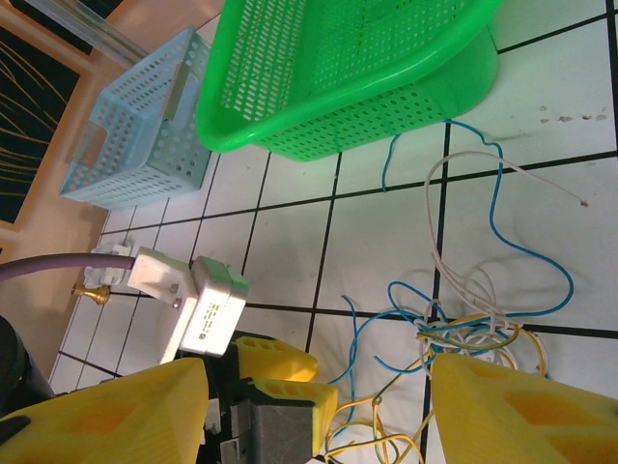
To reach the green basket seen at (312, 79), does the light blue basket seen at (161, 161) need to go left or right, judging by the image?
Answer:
Right
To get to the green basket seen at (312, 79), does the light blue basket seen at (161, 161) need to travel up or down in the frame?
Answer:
Up
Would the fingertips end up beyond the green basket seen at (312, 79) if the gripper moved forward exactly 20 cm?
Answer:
Nope
